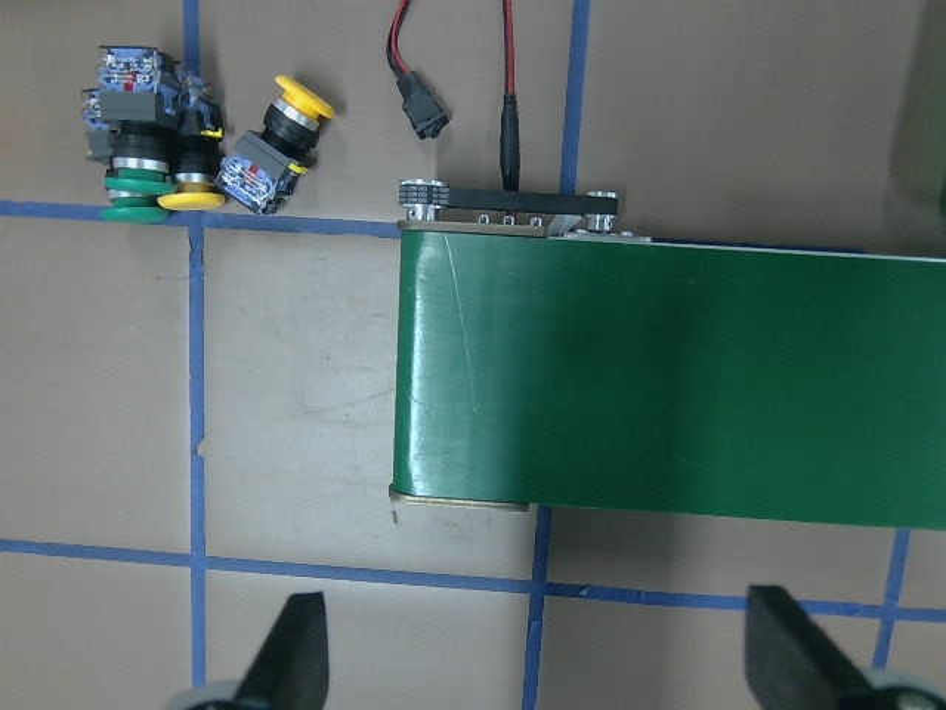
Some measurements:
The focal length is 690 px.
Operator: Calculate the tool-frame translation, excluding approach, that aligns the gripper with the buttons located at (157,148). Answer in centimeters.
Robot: Go 19.8 centimeters to the left and 15.0 centimeters up.
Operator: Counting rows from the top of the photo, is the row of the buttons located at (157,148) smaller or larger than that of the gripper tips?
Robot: The row number is smaller for the buttons located at (157,148).
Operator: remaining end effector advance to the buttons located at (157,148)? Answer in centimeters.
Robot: 24.9 centimeters in the pointing direction.
